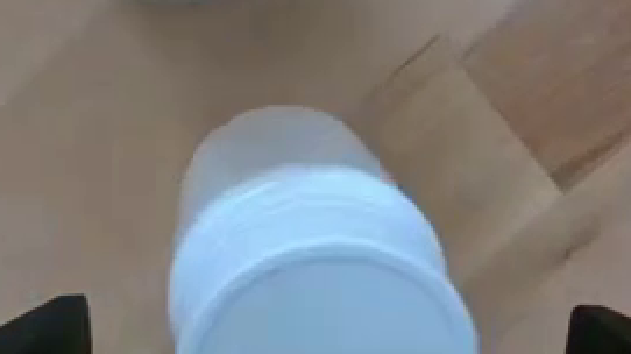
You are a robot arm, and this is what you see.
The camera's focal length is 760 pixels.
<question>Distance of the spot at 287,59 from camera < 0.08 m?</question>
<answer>Nope.</answer>
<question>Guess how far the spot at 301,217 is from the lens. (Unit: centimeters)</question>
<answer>Roughly 8.7 cm.</answer>
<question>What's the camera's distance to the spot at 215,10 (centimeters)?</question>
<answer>Roughly 14.4 cm.</answer>
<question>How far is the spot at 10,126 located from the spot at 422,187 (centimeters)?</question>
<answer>Roughly 8.4 cm.</answer>
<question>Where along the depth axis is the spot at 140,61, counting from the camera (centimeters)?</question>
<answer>Roughly 14.5 cm.</answer>
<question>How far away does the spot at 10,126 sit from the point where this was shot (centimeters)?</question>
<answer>Roughly 14.5 cm.</answer>
